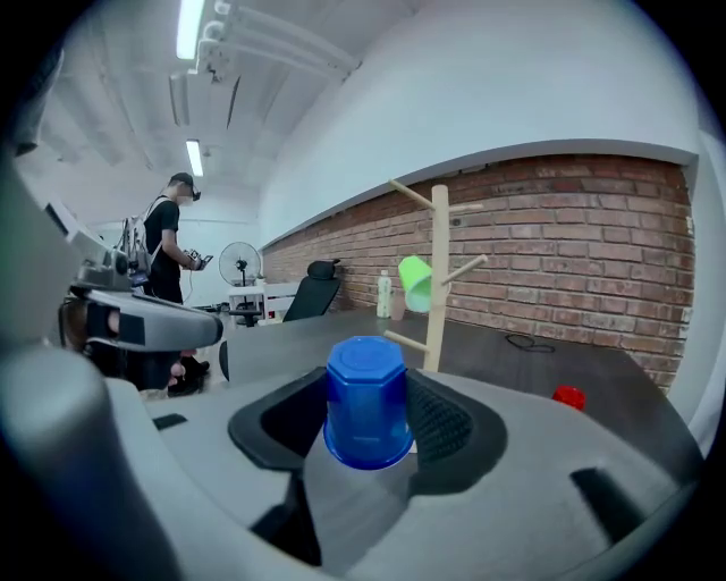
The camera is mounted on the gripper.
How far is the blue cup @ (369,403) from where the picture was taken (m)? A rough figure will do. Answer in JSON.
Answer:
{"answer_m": 0.09}
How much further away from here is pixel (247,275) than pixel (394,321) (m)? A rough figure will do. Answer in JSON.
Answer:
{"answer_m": 2.21}
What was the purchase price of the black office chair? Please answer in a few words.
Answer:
Cannot be determined from the photo.
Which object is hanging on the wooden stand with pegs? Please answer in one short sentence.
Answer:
A green cup is hanging on the wooden stand.
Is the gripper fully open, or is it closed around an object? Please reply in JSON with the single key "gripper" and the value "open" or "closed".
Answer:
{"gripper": "closed"}
